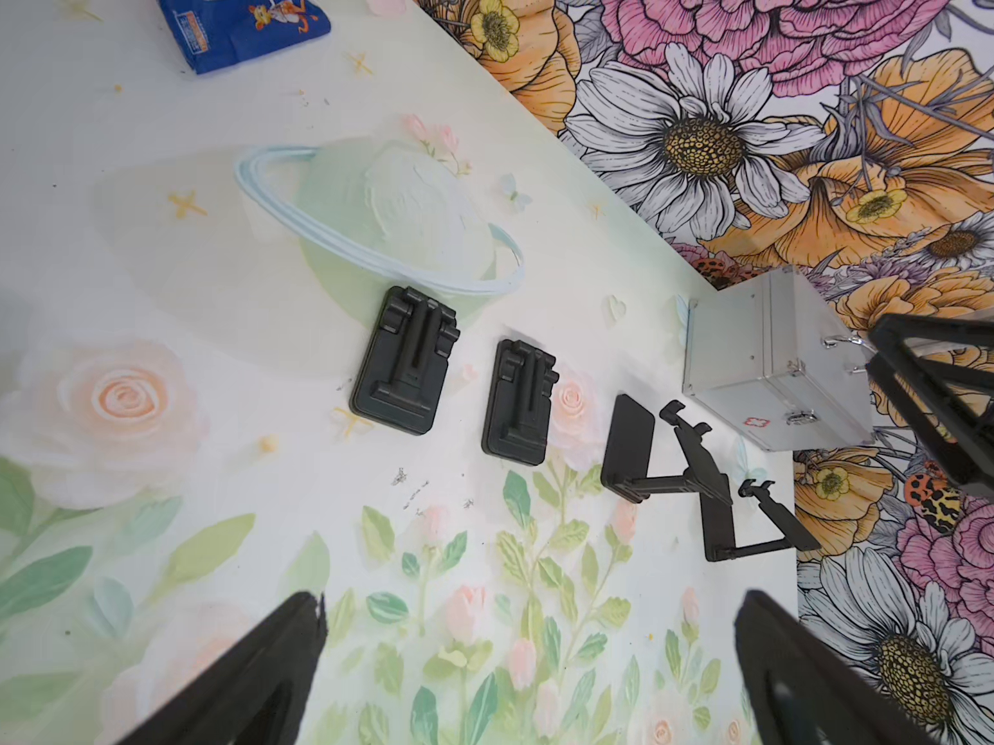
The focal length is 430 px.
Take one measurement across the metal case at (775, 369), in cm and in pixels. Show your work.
Actual size: about 28.6 cm
Edge pixels: (771, 270), (780, 450)
Size in pixels = sqrt((780 - 771)^2 + (450 - 270)^2) = 180 px
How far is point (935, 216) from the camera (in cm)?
59.1
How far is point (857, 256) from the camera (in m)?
0.674
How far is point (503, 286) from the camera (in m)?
0.477
